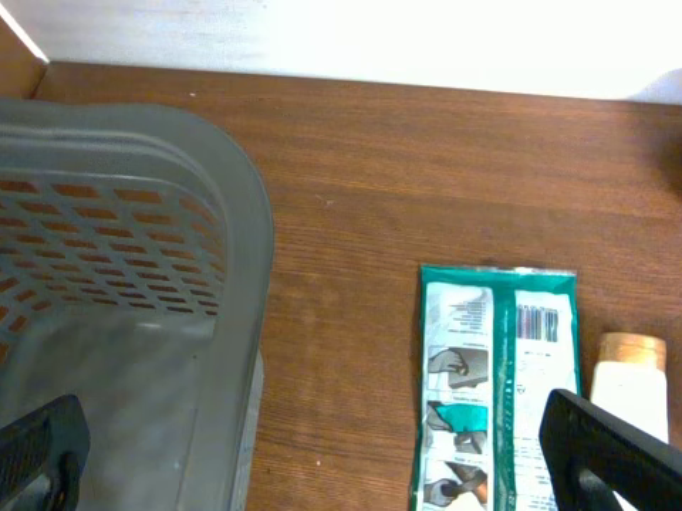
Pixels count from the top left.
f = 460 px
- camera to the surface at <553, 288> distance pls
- 44.0 cm
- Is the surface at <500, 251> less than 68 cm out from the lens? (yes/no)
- Yes
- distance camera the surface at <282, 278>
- 46.8 cm
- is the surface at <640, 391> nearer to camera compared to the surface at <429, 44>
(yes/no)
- Yes
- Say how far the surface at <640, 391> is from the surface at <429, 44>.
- 39.1 cm
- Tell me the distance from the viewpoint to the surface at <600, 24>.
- 46.3 cm
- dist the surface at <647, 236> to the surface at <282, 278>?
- 37.4 cm
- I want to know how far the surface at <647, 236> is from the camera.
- 48.2 cm
